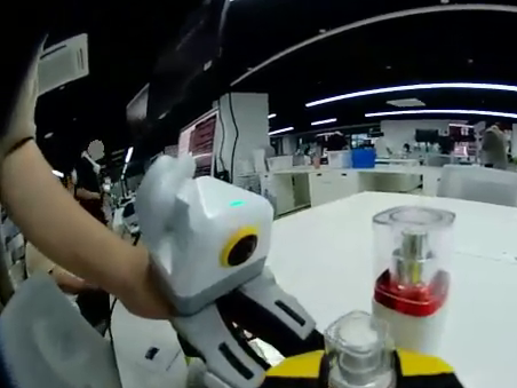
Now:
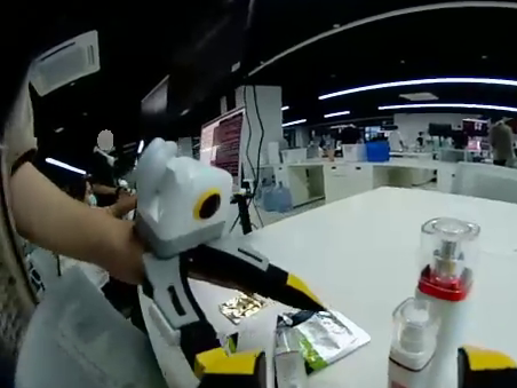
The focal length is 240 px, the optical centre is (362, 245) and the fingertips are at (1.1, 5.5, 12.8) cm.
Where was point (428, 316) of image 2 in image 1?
[378, 338]
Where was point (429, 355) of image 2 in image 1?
[384, 386]
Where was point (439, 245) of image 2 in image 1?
[400, 241]
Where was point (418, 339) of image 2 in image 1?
[363, 368]
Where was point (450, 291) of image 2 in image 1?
[417, 303]
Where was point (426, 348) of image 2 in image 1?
[377, 378]
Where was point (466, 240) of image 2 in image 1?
[435, 232]
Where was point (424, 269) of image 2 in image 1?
[382, 275]
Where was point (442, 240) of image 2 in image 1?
[402, 234]
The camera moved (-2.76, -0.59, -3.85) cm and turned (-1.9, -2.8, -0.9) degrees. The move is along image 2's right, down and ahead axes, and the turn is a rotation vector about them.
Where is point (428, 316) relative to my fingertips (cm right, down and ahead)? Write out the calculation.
In image 1: (378, 338)
Lens distortion: small
With the camera's turn undone = (378, 338) rotated by (1.9, 2.8, 0.9) degrees = (388, 330)
Shift in x = 388 − 428 = -40 px
Pixels from centre = 388 − 362 = 26 px
Depth = (focal length × move right − pixels from centre × move ahead) / shift = (240 × (-2.76) − 26 × (-3.85)) / (-40) = (-662.4 − (-100.1)) / (-40) = -562.3 / (-40) = 14.1 cm
Right of the camera ≈ 4.1 cm
Down from the camera ≈ 4.4 cm
From the fingertips = (right, down, depth) − fingertips = (4.1, 4.4, 14.1) − (1.1, 5.5, 12.8) = (3.0, -1.1, 1.3) cm
Between the fingers? maybe
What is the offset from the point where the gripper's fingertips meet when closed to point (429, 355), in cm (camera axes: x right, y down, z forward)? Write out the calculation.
In image 1: (384, 386)
Lens distortion: too large to triangulate
Depth by eye ≈ 14.7 cm
Right of the camera ≈ 4.6 cm
Down from the camera ≈ 7.5 cm
From the fingertips = (right, down, depth) − fingertips = (4.6, 7.5, 14.7) − (1.1, 5.5, 12.8) = (3.5, 2.0, 1.9) cm
Between the fingers? no
